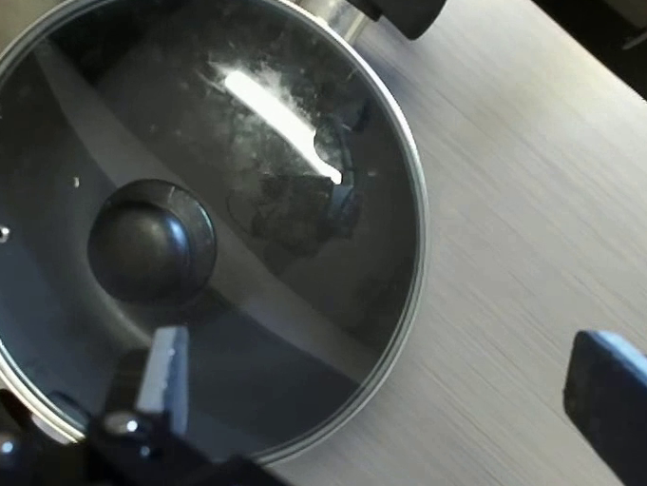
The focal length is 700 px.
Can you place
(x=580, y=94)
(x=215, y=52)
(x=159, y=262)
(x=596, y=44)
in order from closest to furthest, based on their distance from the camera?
(x=159, y=262), (x=215, y=52), (x=580, y=94), (x=596, y=44)

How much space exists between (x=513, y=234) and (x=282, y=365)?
0.156m

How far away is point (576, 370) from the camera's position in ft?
0.546

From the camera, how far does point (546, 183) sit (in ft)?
1.371

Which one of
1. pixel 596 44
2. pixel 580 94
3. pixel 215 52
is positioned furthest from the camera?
pixel 596 44

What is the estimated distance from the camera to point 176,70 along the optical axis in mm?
350

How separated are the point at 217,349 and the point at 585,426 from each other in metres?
0.267

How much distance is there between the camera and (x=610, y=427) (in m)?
0.150

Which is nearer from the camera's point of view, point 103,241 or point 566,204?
point 103,241

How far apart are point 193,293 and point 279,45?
12.3cm

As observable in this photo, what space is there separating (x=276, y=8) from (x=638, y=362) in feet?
0.758

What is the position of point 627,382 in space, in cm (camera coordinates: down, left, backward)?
(2.8, -5.9, -14.4)

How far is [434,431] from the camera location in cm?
44.5

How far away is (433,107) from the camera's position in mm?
421

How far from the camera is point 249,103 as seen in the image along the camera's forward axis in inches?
13.78

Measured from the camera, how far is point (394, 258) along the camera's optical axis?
0.340 m

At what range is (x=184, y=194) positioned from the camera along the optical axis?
11.78 inches

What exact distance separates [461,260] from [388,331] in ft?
0.375

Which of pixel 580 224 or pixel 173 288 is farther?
pixel 580 224

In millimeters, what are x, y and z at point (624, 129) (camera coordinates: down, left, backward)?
(-62, -164, -409)

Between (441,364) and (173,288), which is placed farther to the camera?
(441,364)

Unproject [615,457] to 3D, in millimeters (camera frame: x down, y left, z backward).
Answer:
(44, -59, -149)

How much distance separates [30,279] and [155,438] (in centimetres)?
28.7
